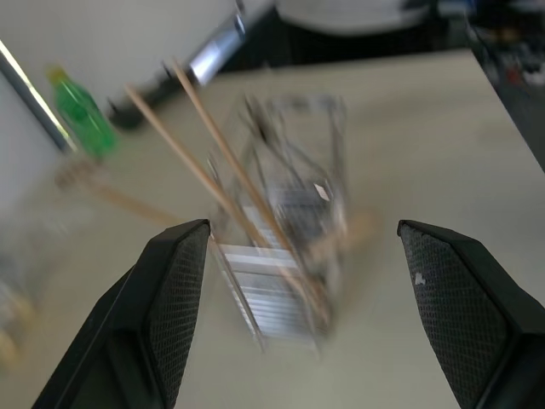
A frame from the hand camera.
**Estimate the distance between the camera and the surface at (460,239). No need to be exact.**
about 79 millimetres

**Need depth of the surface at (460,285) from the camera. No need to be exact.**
about 73 millimetres

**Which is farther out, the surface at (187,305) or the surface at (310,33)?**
the surface at (310,33)

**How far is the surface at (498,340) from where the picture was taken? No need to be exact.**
about 61 millimetres

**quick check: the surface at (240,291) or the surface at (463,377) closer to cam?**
the surface at (463,377)

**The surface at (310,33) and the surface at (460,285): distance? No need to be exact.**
about 903 millimetres

